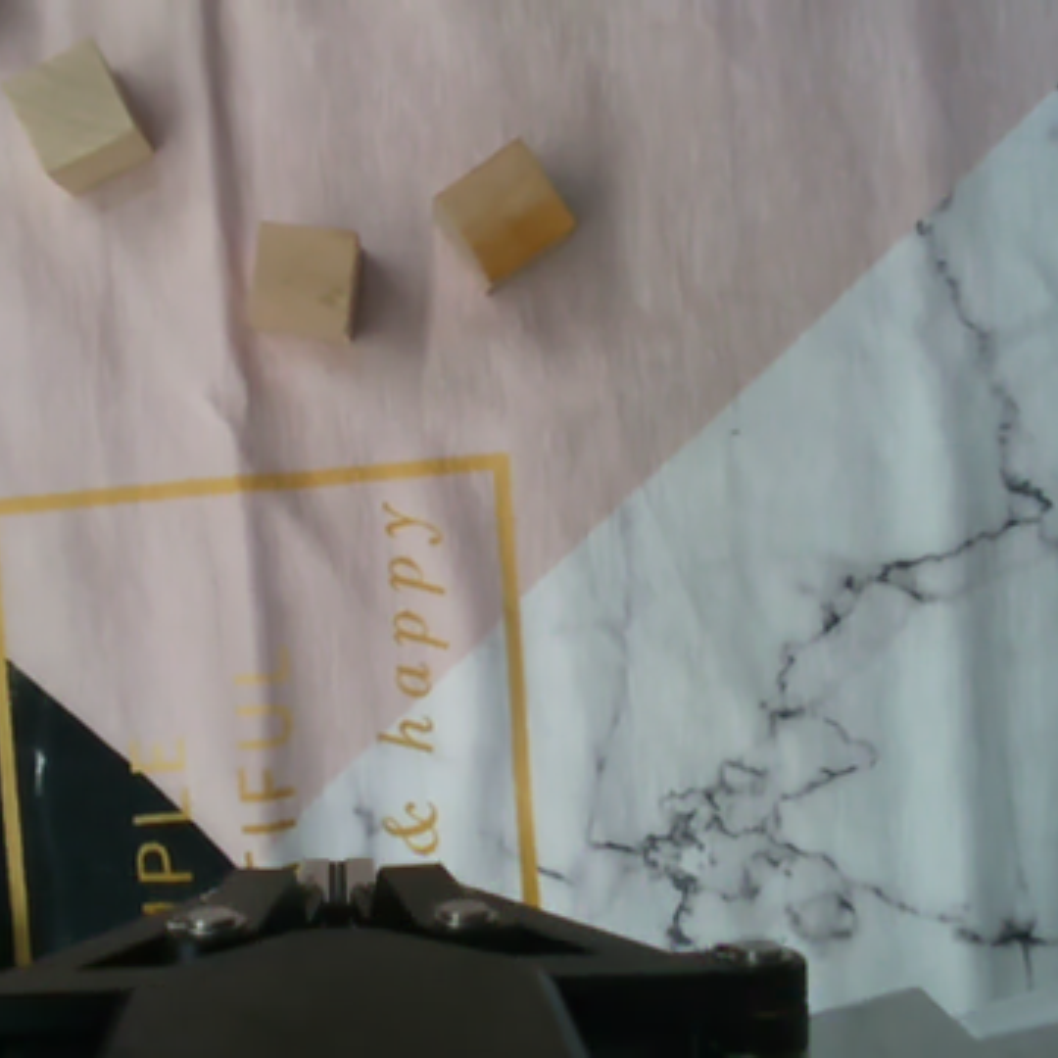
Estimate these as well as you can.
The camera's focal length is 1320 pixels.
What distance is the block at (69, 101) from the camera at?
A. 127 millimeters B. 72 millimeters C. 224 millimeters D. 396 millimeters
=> D
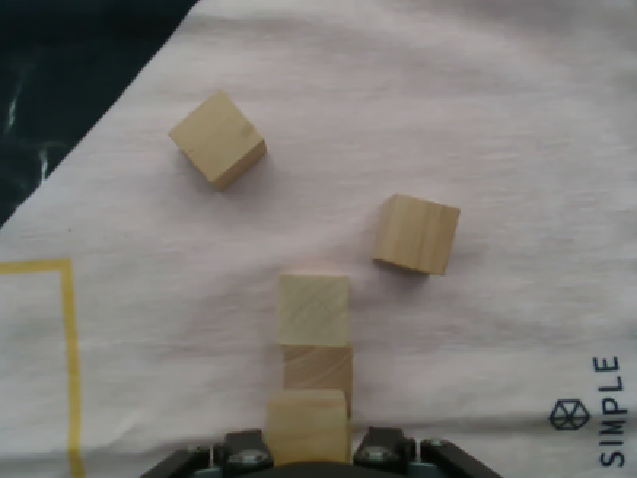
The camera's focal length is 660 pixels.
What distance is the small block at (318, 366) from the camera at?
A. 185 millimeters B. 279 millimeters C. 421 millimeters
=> B
